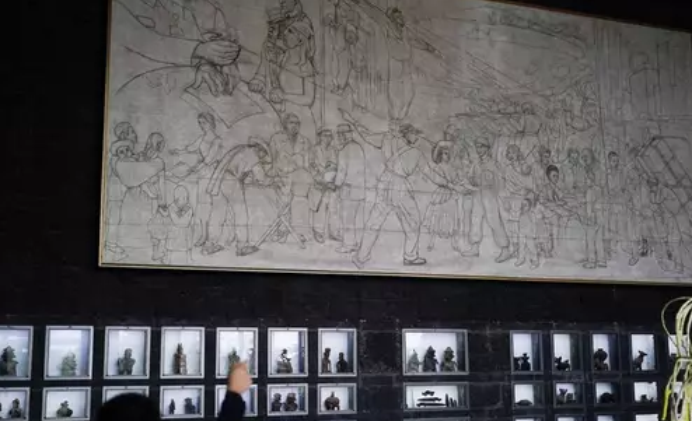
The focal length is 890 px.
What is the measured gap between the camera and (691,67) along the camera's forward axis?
11.9 meters

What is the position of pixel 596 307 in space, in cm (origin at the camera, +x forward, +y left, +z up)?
(1081, -309, -120)

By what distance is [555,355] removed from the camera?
412 inches

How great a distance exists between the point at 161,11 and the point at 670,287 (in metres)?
7.07

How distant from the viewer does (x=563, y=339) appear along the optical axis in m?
10.6

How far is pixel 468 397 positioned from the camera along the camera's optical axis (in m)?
9.95

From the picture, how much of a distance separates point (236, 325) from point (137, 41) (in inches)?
121

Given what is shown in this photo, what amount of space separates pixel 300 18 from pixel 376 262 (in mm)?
2845

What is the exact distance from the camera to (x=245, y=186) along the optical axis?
9.36m

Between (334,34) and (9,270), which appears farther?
(334,34)

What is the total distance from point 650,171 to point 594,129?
966 millimetres

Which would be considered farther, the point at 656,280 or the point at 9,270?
the point at 656,280

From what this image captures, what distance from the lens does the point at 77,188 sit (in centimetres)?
883

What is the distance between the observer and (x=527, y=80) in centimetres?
1087

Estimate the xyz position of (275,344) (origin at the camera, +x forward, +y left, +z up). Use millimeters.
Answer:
(9254, 737, -1403)

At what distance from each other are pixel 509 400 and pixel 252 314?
3209mm

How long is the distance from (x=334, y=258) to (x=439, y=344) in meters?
1.60

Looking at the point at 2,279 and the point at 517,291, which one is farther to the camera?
the point at 517,291

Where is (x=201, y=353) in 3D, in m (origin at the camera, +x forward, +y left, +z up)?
(8.96, 1.46, -1.44)

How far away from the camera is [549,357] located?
1040 centimetres

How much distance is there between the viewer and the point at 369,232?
975 cm
